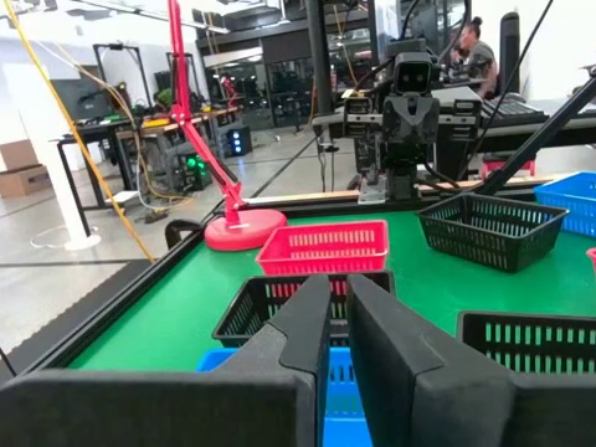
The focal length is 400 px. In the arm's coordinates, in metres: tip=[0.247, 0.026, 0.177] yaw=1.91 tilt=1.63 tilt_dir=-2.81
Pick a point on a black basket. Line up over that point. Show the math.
Black basket: at (509, 237)
Spot straight below the gripper: below the image
Gap right in the image ≈ 0.213 m
Gap up in the image ≈ 0.332 m
Image right, in the arm's axes = (cos(yaw), sin(yaw)) = (cos(1.91), sin(1.91)) = (-0.333, 0.943)
Image up, in the arm's axes = (-sin(yaw), cos(yaw)) = (-0.943, -0.333)
Move = gap right × image right + gap up × image up = 0.213 × (-0.333, 0.943) + 0.332 × (-0.943, -0.333) = (-0.384, 0.090) m
Target = tip + move = (0.247, 0.026) + (-0.384, 0.090) = (-0.137, 0.116) m
Distance to move = √((-0.384)² + 0.090²) = 0.394 m
Already lined up (within 0.02 m)? 0.394 ≥ 0.02, so no
